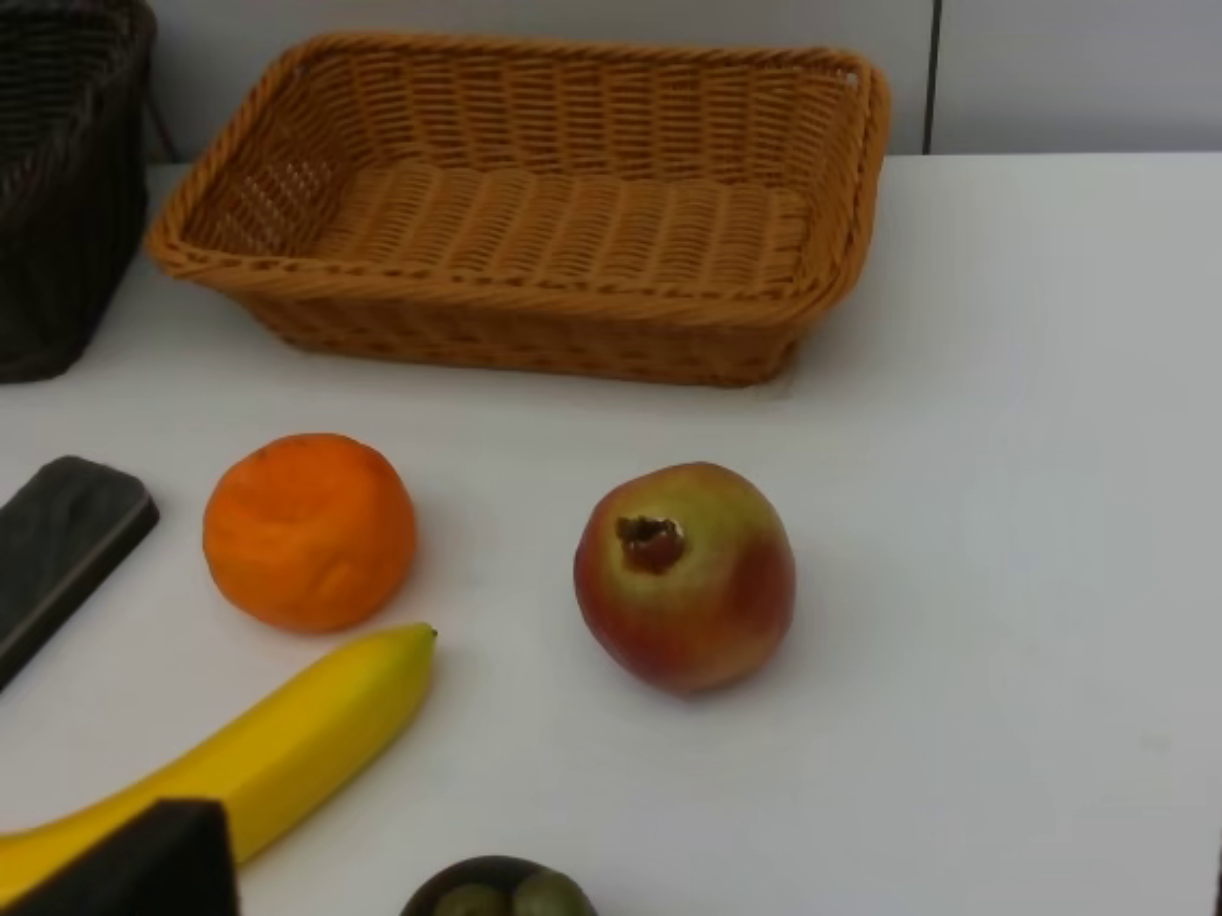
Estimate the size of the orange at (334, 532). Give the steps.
Physical size ~ 7.2 cm
Edge pixels: (203, 532), (414, 532)
Size in pixels = 414 - 203 = 211 px
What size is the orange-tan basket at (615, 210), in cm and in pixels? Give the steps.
Physical size ~ 29.8 cm
Edge pixels: (175, 194), (872, 221)
Size in pixels = sqrt((872 - 175)**2 + (221 - 194)**2) = 698 px
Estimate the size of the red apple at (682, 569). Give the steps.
Physical size ~ 7.5 cm
Edge pixels: (651, 475), (721, 686)
Size in pixels = sqrt((721 - 651)**2 + (686 - 475)**2) = 222 px
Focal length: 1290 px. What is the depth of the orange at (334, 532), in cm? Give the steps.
Depth = focal length * physical size / size in pixels = 1290 * 7.2 / 211 = 44.0 cm
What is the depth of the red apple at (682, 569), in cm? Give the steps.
Depth = focal length * physical size / size in pixels = 1290 * 7.5 / 222 = 43.6 cm
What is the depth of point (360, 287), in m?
0.511
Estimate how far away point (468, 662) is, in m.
0.470
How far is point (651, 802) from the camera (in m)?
0.427
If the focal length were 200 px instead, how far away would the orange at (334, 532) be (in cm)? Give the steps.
Depth = focal length * physical size / size in pixels = 200 * 7.2 / 211 = 6.8 cm
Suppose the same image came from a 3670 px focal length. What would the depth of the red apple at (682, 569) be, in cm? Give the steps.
Depth = focal length * physical size / size in pixels = 3670 * 7.5 / 222 = 124.0 cm
